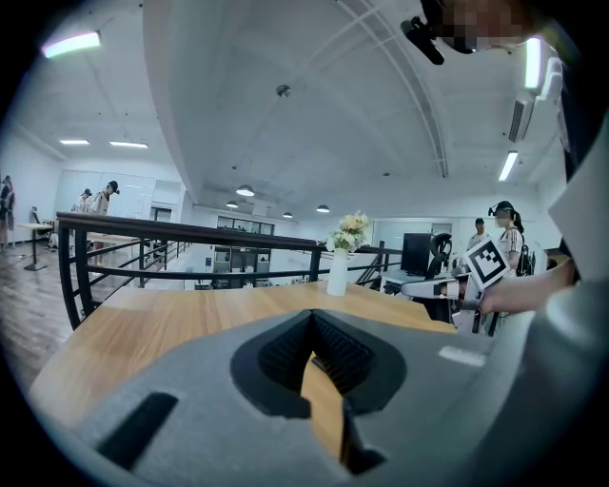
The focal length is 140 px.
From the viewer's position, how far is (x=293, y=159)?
3.85m

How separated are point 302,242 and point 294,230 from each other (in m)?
6.12

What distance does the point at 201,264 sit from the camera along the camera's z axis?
542.1cm

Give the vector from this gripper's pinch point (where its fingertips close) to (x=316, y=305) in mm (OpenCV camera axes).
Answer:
(21, 210, 443)

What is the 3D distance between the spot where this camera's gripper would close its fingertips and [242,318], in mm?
392

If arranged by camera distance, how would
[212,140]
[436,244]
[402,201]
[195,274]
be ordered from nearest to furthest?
1. [195,274]
2. [436,244]
3. [212,140]
4. [402,201]

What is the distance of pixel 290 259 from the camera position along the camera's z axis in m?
7.73

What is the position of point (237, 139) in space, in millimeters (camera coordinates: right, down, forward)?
(-1812, -2572, 2953)

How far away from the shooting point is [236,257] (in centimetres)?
681.6

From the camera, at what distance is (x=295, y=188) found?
5718 millimetres

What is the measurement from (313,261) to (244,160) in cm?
434.2

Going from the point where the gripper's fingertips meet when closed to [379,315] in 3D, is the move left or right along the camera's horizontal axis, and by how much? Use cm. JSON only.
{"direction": "right", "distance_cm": 26.4}

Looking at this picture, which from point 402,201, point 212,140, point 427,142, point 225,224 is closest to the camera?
point 427,142

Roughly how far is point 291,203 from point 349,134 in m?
4.64

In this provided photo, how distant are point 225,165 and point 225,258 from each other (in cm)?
431.1

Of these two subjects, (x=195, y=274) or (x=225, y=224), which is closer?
(x=195, y=274)

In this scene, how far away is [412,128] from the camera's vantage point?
2158mm

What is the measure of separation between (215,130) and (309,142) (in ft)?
7.62

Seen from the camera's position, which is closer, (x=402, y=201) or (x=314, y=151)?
(x=314, y=151)

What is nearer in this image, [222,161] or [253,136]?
[253,136]

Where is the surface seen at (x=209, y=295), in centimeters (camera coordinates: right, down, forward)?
(-39.3, 21.5, 48.1)

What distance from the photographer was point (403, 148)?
282.1cm

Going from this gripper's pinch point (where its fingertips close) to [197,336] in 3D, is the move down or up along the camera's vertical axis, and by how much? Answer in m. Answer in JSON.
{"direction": "down", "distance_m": 0.176}

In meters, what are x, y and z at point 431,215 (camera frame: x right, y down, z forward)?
(3.939, -0.828, 3.776)

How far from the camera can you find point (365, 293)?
0.74 metres

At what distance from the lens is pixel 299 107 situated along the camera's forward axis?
2172 mm

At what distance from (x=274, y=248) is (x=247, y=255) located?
276.70 inches
